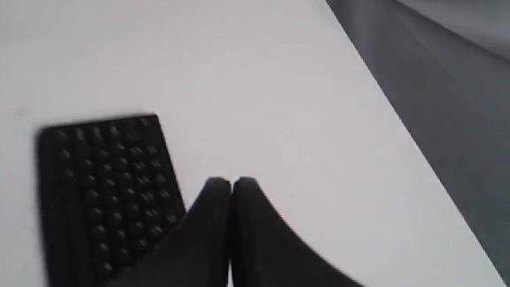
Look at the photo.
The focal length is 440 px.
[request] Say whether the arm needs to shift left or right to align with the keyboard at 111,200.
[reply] left
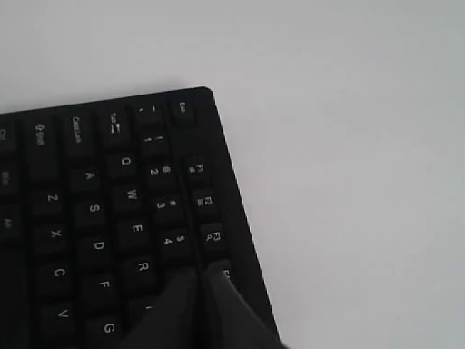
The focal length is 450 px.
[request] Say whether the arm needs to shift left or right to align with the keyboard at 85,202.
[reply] left
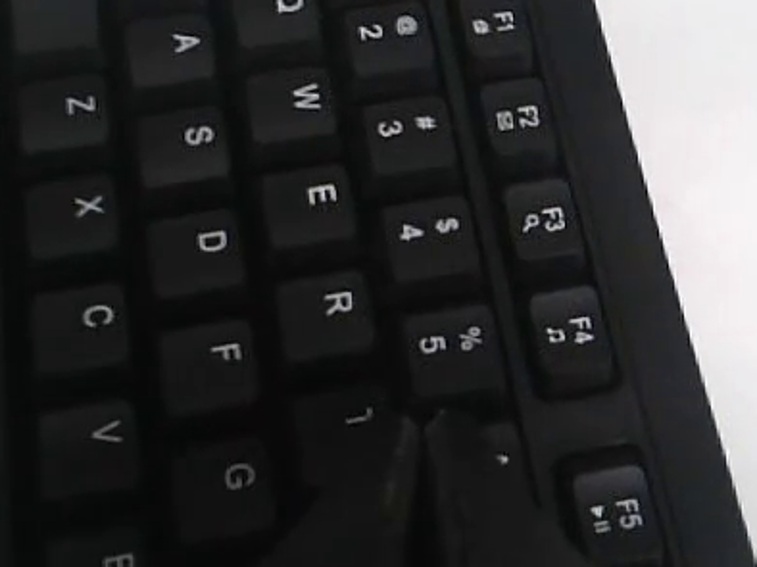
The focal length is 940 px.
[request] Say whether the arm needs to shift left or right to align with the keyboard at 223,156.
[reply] left
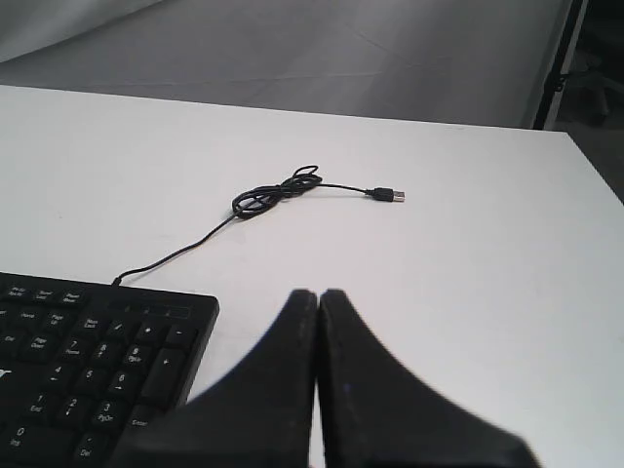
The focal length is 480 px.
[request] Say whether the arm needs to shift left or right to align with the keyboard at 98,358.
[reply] left
